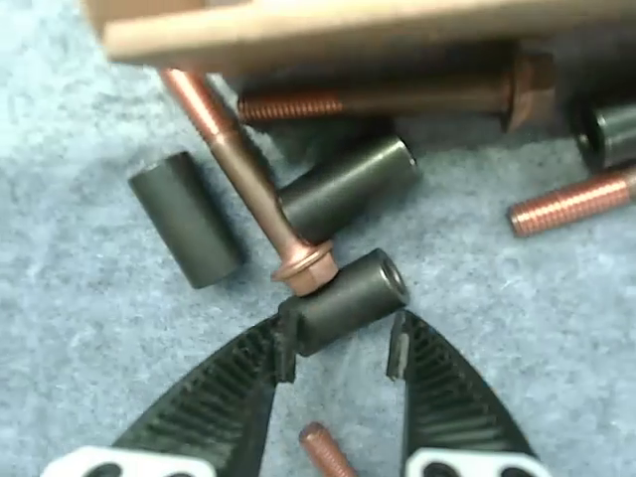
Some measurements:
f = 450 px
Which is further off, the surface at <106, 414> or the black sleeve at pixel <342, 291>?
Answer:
the surface at <106, 414>
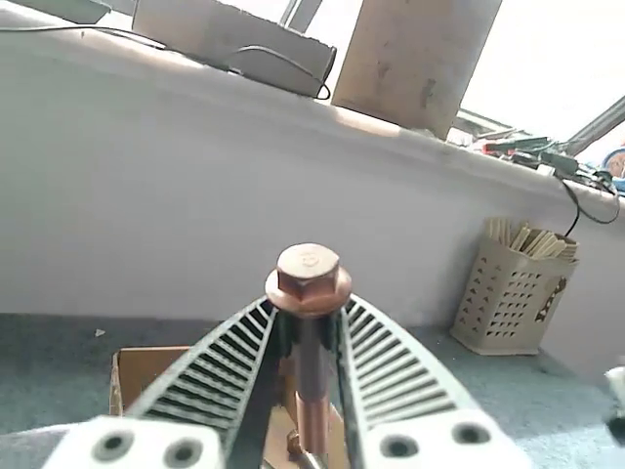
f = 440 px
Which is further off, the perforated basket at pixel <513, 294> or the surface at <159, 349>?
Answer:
the perforated basket at pixel <513, 294>
